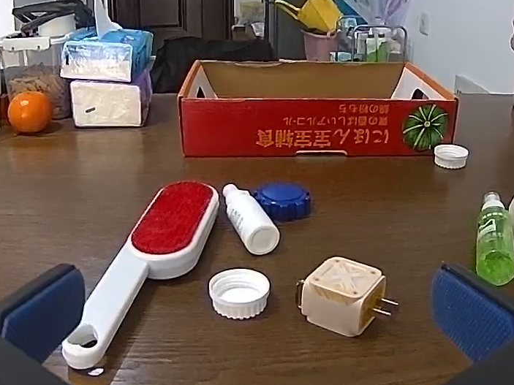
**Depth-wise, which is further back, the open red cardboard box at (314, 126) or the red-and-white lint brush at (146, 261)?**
open red cardboard box

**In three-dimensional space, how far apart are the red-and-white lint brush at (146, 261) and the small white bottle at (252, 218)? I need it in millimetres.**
98

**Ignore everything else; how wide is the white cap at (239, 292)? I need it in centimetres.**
4.1

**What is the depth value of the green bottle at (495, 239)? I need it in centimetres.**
39.2

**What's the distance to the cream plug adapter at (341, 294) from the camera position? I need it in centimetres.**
32.9

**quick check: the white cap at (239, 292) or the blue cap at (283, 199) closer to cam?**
white cap

